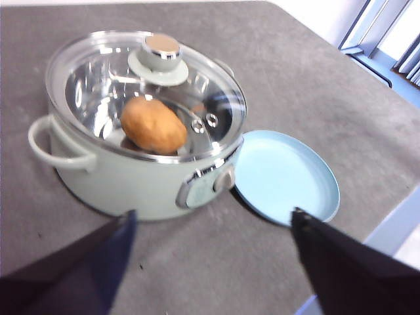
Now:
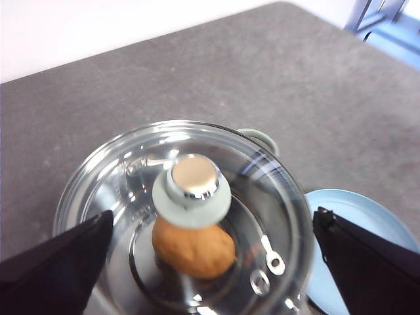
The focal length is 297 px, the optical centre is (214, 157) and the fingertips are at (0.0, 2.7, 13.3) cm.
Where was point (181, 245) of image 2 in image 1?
[144, 117]
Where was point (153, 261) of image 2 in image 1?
[119, 142]
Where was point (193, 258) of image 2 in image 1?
[152, 128]
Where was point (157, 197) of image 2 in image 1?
[132, 63]
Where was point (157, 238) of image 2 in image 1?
[126, 114]
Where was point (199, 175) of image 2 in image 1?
[165, 47]
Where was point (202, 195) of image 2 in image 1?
[166, 56]
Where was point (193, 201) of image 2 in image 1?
[158, 62]
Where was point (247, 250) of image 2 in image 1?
[194, 138]
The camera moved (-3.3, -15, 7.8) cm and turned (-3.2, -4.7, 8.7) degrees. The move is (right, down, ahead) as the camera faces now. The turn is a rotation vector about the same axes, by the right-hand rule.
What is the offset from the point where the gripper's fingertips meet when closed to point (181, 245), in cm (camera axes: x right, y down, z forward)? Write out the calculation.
Same point in image 1: (144, 117)
Lens distortion: small
With the camera's turn undone = (144, 117) rotated by (3.2, 4.7, -8.7) degrees = (162, 110)
Disparity in y = 110 − 245 = -135 px
Pixels from centre = 110 − 157 = -47 px
Depth = (focal length × move down − pixels from centre × move ahead) ÷ disparity = (297 × (-15) − (-47) × 7.8) ÷ (-135) = (-4455 − (-366.6)) ÷ (-135) = -4088.4 ÷ (-135) = 30.3 cm
Right of the camera = (x − centre x) × depth ÷ focal length = (181 − 214) × 30.3 ÷ 297 = -3.4 cm
Down from the camera = (y − centre y) × depth ÷ focal length = (245 − 157) × 30.3 ÷ 297 = 9.0 cm
Offset = (right, down, depth) − fingertips = (-3.4, 9.0, 30.3) − (0.0, 2.7, 13.3) = (-3.4, 6.3, 17.0) cm
Between the fingers? no
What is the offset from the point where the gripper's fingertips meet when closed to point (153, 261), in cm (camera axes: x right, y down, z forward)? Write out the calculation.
Same point in image 1: (119, 142)
Lens distortion: small
With the camera's turn undone = (119, 142) rotated by (3.2, 4.7, -8.7) degrees = (143, 138)
Disparity in y = 138 − 261 = -123 px
Pixels from centre = 138 − 157 = -19 px
Depth = (focal length × move down − pixels from centre × move ahead) ÷ disparity = (297 × (-15) − (-19) × 7.8) ÷ (-123) = (-4455 − (-148.2)) ÷ (-123) = -4306.8 ÷ (-123) = 35.0 cm
Right of the camera = (x − centre x) × depth ÷ focal length = (153 − 214) × 35.0 ÷ 297 = -7.2 cm
Down from the camera = (y − centre y) × depth ÷ focal length = (261 − 157) × 35.0 ÷ 297 = 12.3 cm
Offset = (right, down, depth) − fingertips = (-7.2, 12.3, 35.0) − (0.0, 2.7, 13.3) = (-7.2, 9.6, 21.7) cm
Between the fingers? no
